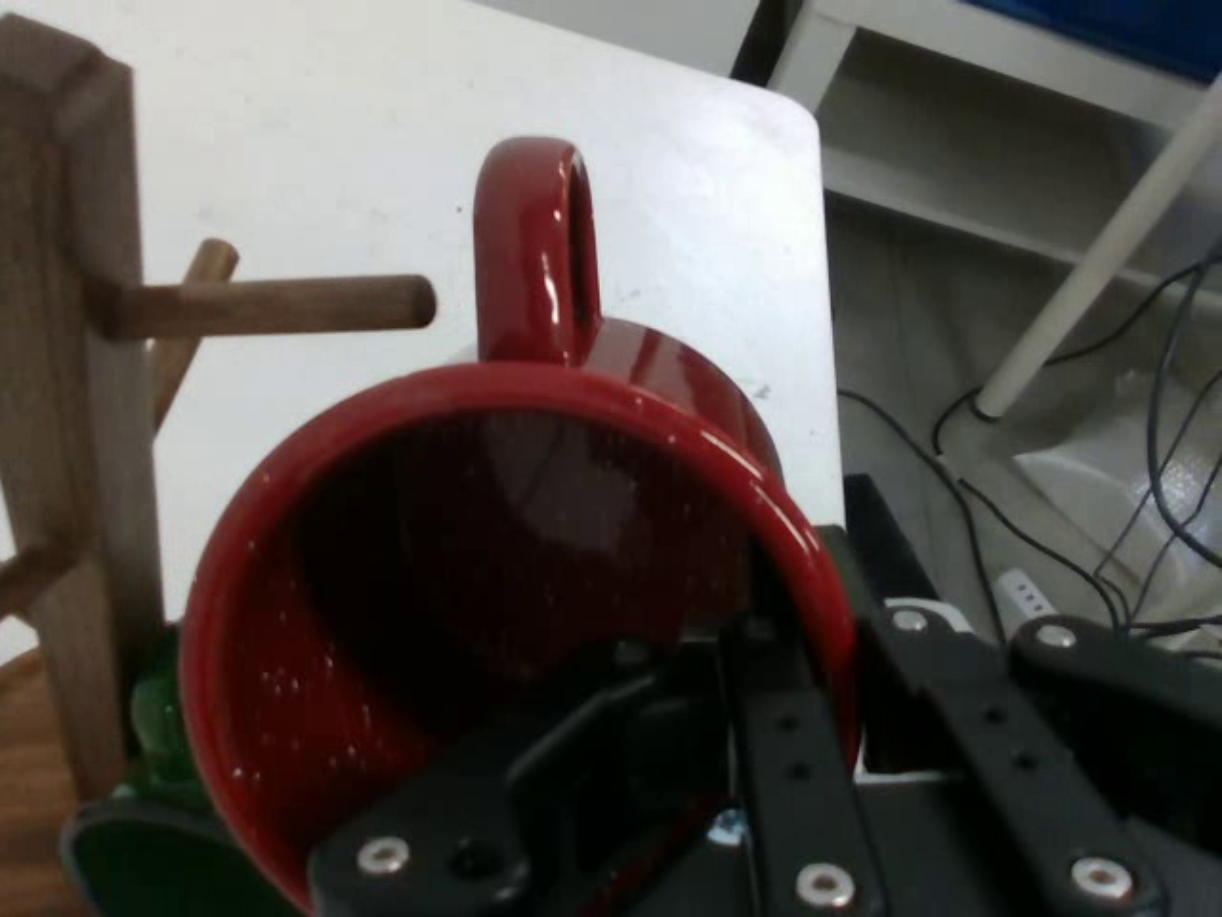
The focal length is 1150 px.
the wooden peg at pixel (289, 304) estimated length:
0.06 m.
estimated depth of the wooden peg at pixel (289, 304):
0.19 m.
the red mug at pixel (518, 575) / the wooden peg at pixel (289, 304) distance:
0.07 m.
